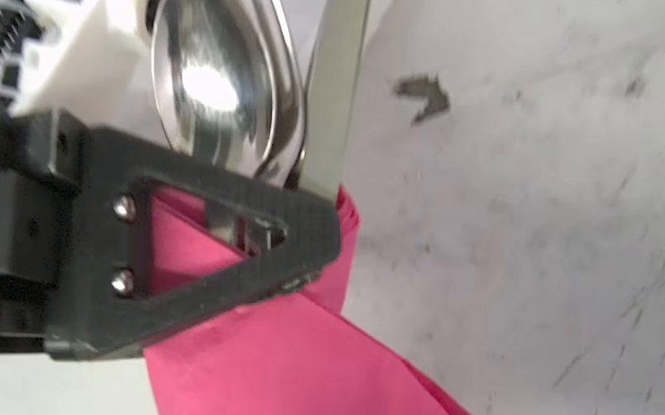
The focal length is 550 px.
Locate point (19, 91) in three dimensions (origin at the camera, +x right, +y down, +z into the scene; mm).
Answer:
(-104, -37, 166)

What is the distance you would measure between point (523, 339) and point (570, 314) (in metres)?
0.020

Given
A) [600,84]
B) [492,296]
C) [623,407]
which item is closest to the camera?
[623,407]

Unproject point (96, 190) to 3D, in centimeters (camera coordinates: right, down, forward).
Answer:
(-7.1, -0.5, 15.4)

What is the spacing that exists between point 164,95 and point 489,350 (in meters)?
0.176

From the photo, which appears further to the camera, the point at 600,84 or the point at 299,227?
the point at 600,84

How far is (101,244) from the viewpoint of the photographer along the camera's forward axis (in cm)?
15.1

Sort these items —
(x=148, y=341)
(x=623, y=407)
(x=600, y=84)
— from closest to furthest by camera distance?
(x=148, y=341), (x=623, y=407), (x=600, y=84)

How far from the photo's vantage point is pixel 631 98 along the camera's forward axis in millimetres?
289

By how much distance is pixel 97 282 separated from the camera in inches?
5.85

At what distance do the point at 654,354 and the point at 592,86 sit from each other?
11.5cm

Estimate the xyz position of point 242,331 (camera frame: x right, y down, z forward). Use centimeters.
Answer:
(-2.7, 3.4, 16.0)

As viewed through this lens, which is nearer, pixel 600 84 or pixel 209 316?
pixel 209 316

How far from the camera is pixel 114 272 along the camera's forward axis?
15.0 centimetres

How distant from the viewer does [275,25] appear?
17.0 centimetres

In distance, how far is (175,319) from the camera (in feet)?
0.498

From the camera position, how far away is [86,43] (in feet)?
0.570

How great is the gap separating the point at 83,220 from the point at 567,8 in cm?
26.1

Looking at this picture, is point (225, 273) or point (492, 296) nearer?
point (225, 273)

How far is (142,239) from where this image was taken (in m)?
0.163

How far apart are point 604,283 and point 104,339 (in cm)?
20.7

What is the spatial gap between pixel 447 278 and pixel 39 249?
0.633ft

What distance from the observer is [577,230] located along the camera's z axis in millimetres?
273
